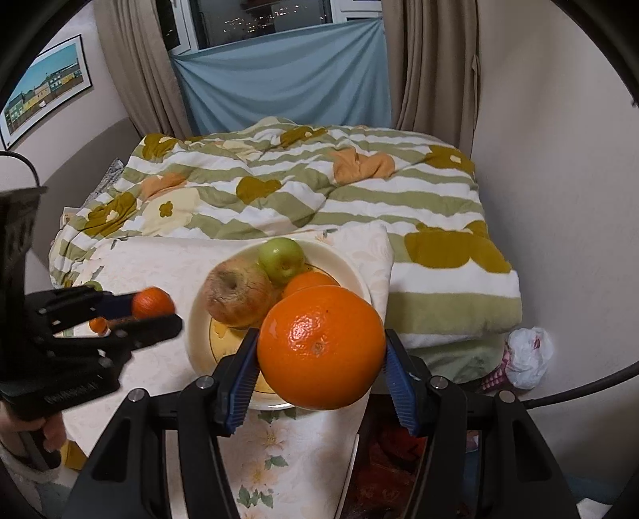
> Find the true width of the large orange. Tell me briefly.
Around 0.055m across.
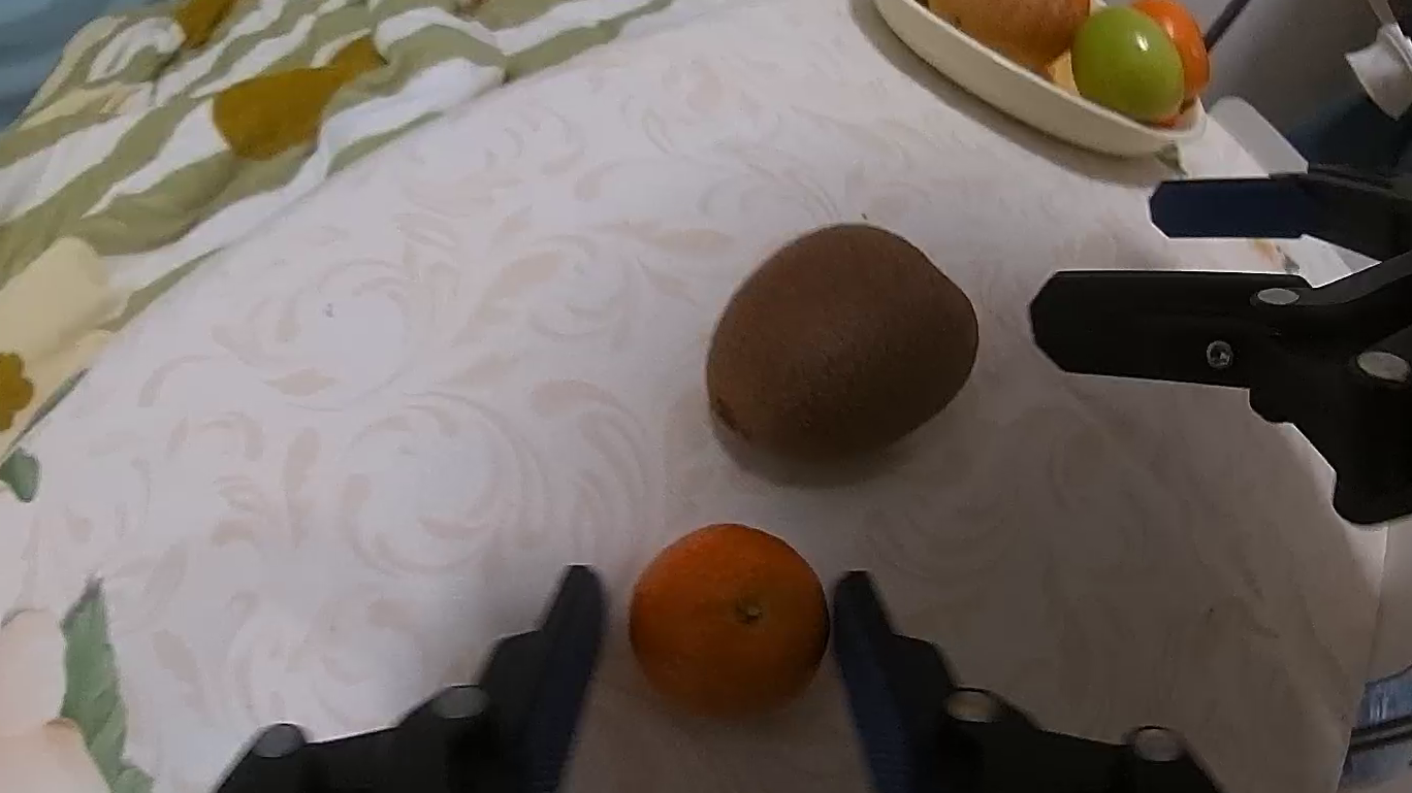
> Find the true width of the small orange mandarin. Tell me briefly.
Around 0.035m across.
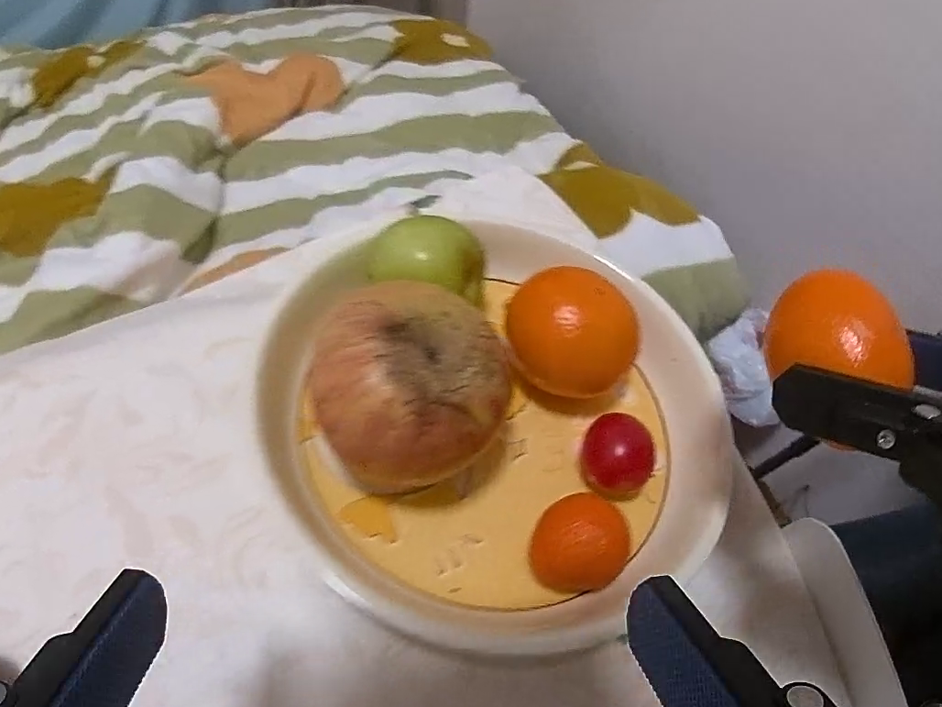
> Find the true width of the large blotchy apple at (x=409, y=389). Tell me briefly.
Around 0.069m across.
